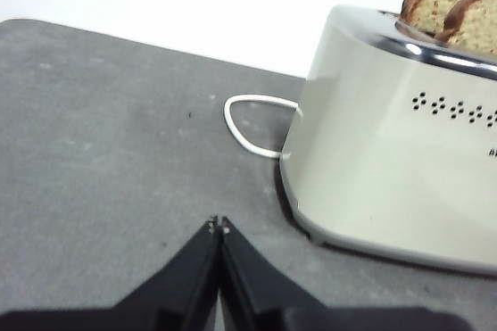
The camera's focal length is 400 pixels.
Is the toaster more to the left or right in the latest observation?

Right

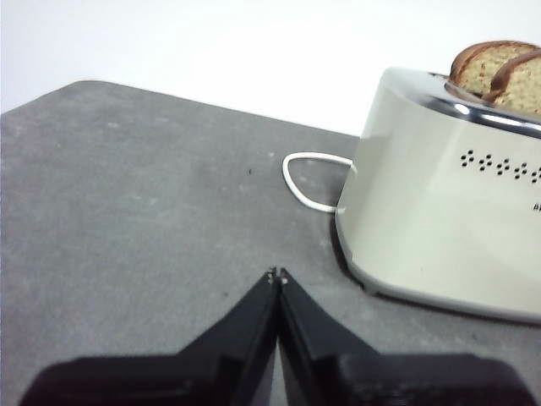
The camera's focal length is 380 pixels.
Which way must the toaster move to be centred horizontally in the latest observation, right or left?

Left

